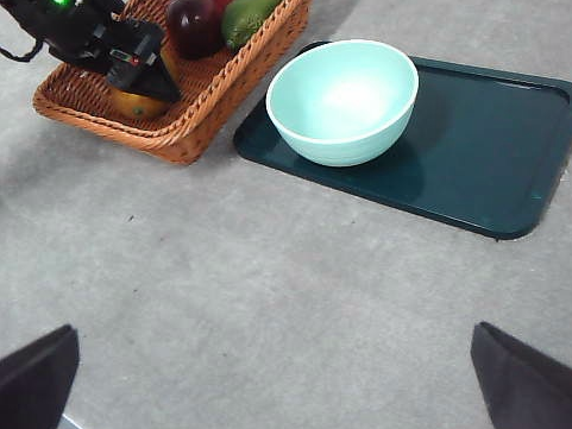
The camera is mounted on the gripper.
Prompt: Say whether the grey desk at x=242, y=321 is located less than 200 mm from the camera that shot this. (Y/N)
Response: N

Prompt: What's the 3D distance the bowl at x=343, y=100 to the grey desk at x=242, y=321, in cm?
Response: 21.4 cm

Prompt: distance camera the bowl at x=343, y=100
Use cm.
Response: 47.2 cm

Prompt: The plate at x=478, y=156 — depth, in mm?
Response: 422 mm

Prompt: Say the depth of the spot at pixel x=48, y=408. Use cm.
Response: 10.8 cm

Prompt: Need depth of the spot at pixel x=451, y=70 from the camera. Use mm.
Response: 486 mm

